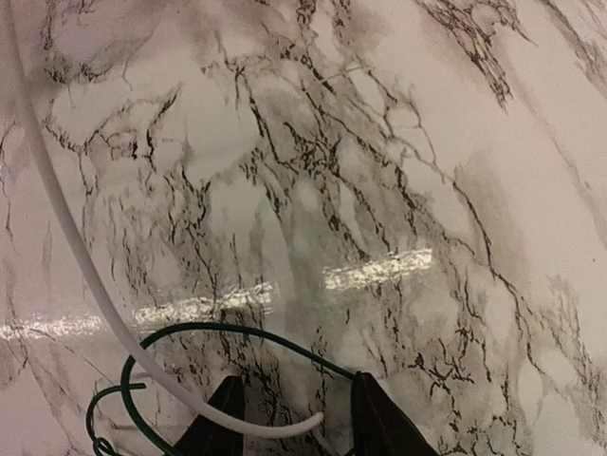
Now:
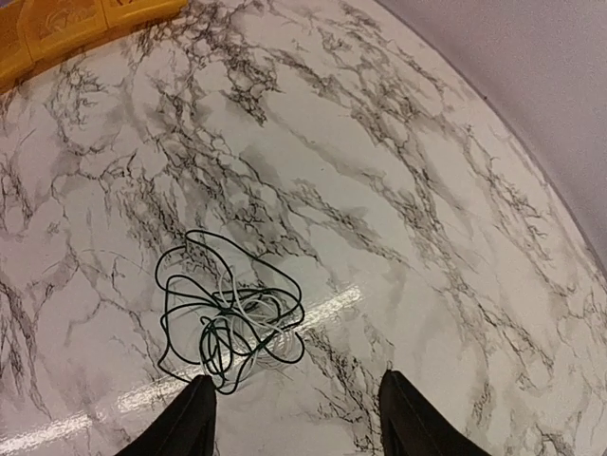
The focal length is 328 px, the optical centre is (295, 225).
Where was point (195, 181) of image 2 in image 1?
[331, 227]
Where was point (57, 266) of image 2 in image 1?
out of view
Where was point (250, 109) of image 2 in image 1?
[478, 56]
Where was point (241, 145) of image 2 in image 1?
[460, 146]
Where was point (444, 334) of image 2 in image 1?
out of view
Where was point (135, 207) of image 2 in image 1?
[149, 261]
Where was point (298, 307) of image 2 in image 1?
out of view
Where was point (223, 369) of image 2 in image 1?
out of view
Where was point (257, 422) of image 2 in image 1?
out of view
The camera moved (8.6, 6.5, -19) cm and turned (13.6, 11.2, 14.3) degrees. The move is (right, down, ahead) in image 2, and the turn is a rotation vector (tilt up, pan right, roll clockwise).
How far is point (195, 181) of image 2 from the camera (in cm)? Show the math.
In image 1: (331, 227)
Lens distortion: small
Corrected for the turn = (331, 227) rotated by (-13.6, -11.2, -14.3) degrees = (276, 305)
Parallax in y = 305 − 181 = 124 px
Pixels from centre = 305 − 225 = 80 px
Depth = (focal length × move down − pixels from centre × move ahead) ÷ parallax = (328 × 6.5 − 80 × (-19)) ÷ 124 = (2132 − (-1520)) ÷ 124 = 3652 ÷ 124 = 29.5 cm
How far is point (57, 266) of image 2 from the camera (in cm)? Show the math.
In image 1: out of view, so can't triangulate
Depth ≈ 24.2 cm
